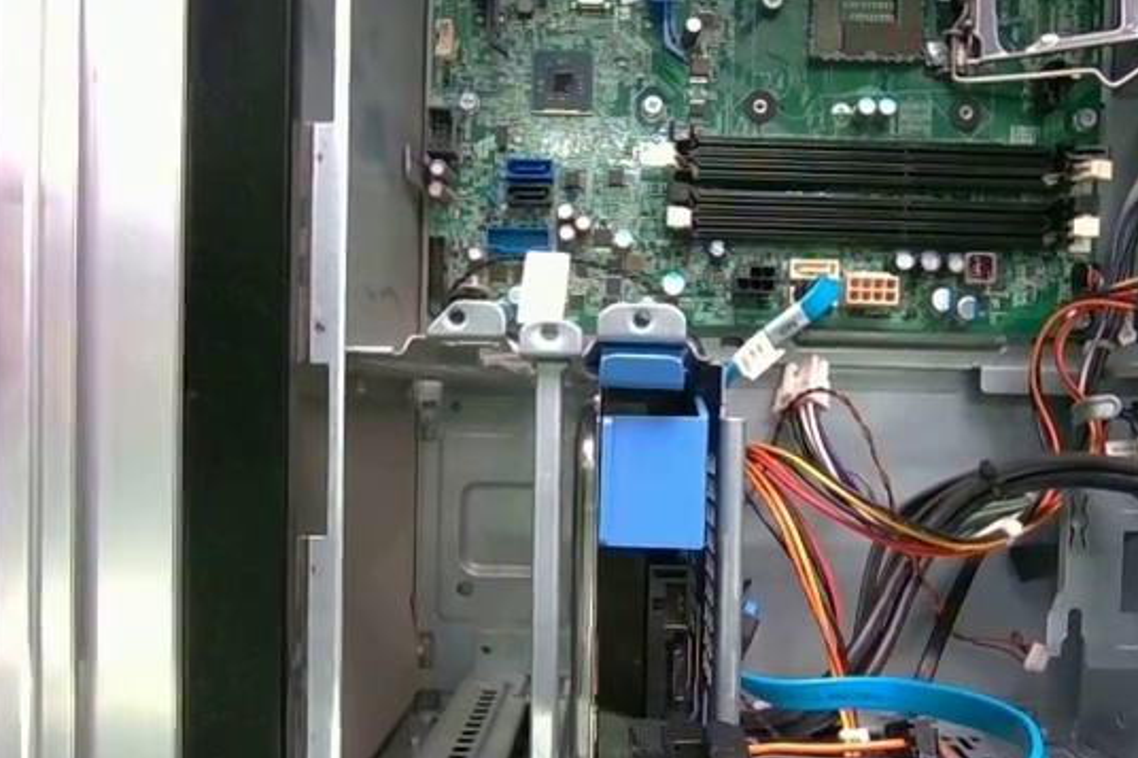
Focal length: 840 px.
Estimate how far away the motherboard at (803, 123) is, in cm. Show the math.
Actual size ≈ 24.2 cm
Edges: (430, 118), (1097, 128)
Size in pixels = √((1097 - 430)² + (128 - 118)²) = 667 px
Distance = focal length × actual size / size in pixels = 840 × 24.2 / 667 = 30.5 cm
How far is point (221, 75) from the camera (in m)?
0.148
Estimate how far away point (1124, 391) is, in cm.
28.3
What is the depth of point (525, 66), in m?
0.304
